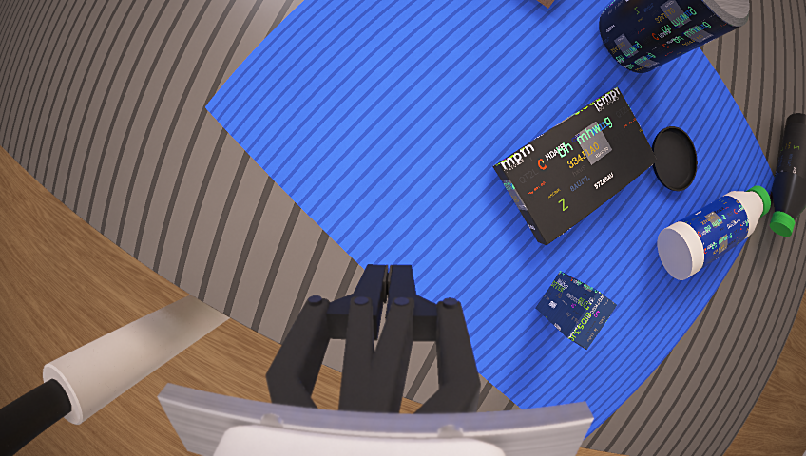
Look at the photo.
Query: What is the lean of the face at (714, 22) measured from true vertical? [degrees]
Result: 0
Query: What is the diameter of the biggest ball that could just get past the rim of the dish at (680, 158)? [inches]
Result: 2.1
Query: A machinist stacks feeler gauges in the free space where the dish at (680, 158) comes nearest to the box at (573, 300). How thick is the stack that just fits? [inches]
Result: 4.4
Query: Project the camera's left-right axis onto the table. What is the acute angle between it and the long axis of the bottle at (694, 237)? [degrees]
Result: 21
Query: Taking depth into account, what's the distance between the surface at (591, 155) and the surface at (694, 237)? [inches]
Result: 4.2
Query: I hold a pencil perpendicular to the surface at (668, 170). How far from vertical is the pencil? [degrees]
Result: 0
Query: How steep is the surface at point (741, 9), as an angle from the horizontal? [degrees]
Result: 0
